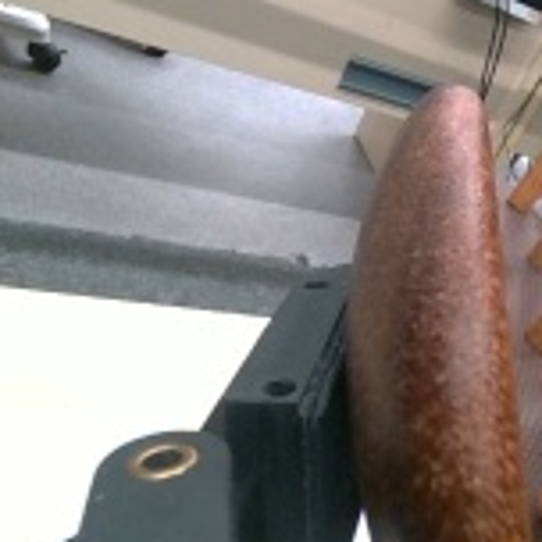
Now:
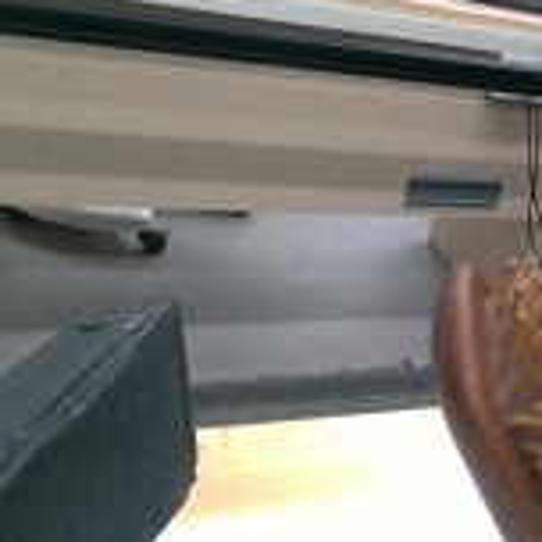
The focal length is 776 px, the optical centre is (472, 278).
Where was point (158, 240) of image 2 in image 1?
[51, 58]
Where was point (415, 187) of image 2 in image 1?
[353, 70]
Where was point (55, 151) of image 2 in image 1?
out of view
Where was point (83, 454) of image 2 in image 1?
on the gripper
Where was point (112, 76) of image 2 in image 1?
out of view
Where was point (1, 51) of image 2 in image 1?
out of view
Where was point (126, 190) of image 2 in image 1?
out of view
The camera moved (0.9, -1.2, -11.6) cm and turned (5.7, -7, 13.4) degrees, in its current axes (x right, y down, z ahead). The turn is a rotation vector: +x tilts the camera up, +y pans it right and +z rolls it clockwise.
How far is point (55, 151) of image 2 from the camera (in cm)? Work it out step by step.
Match in image 1: out of view, so can't triangulate
Estimated depth ≈ 125.1 cm
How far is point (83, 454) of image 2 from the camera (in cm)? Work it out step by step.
Match in image 1: it moves with the camera, so can't triangulate
Estimated depth ≈ 7.0 cm
